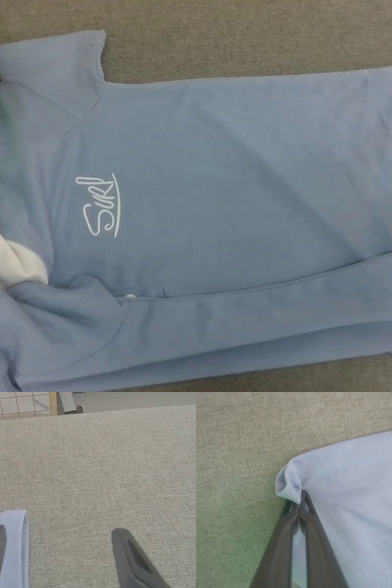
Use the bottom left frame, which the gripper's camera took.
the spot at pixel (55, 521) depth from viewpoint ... 19.8 cm
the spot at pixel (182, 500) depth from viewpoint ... 22.6 cm
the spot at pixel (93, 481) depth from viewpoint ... 23.0 cm
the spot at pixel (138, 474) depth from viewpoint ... 24.2 cm
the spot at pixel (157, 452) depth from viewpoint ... 26.4 cm
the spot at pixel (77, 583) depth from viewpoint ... 16.8 cm
